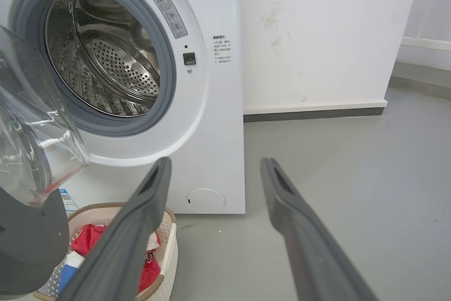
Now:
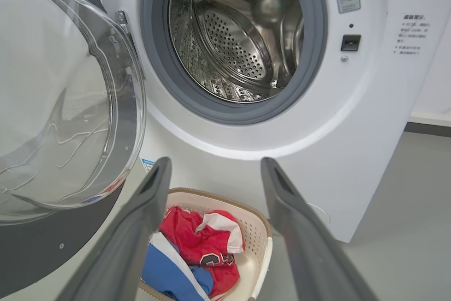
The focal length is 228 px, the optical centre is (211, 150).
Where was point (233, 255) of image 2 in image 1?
[152, 253]
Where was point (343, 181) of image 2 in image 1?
[221, 164]
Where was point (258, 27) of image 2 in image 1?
[141, 51]
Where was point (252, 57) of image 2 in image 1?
[144, 77]
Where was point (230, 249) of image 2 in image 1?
[146, 247]
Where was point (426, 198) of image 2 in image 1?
[300, 168]
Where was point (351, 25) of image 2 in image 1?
[185, 46]
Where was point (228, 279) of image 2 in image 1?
[149, 275]
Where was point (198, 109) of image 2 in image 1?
[91, 127]
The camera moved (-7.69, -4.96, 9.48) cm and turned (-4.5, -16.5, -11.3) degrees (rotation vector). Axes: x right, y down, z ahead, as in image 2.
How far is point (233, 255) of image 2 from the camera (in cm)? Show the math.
Match in image 1: (152, 253)
Lens distortion: small
Without the rotation = (152, 253) rotated by (4.5, 16.5, 11.3) degrees = (203, 222)
Disparity in y = 222 - 255 = -33 px
Pixels from centre = 222 - 150 = 72 px
Depth = (focal length * move down - pixels from centre * move ahead) / disparity = (228 * (-4.96) - 72 * 9.48) / (-33) = (-1130.88 - 682.56) / (-33) = -1813.44 / (-33) = 55.0 cm
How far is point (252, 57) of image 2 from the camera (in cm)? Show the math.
Match in image 1: (144, 77)
Lens distortion: small
Without the rotation = (144, 77) rotated by (4.5, 16.5, 11.3) degrees = (227, 54)
Disparity in x = 227 - 252 = -25 px
Pixels from centre = 227 - 211 = 16 px
Depth = (focal length * move right - pixels from centre * move ahead) / disparity = (228 * (-7.69) - 16 * 9.48) / (-25) = (-1753.32 - 151.68) / (-25) = -1905 / (-25) = 76.2 cm
